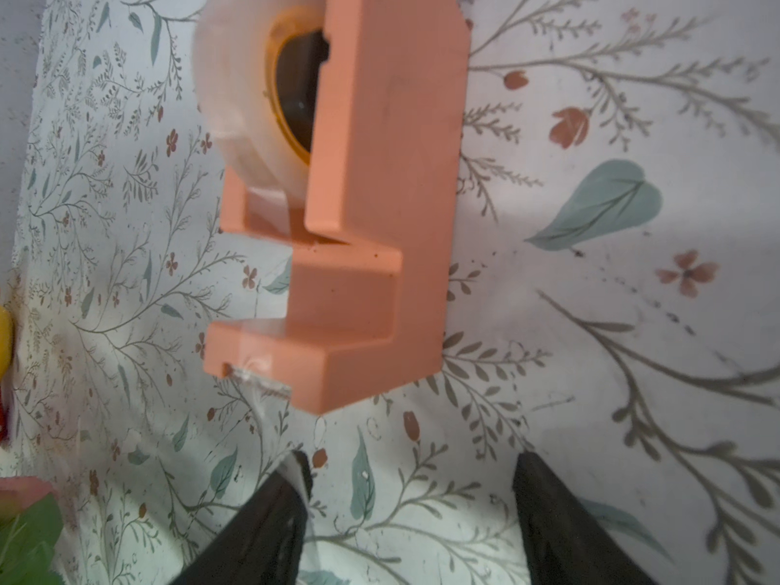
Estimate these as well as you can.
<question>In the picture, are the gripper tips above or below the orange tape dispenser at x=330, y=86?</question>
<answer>below</answer>
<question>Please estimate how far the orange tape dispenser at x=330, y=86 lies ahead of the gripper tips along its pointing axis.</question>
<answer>0.016 m</answer>
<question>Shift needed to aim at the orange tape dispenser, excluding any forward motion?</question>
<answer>0.018 m to the left and 0.092 m up</answer>
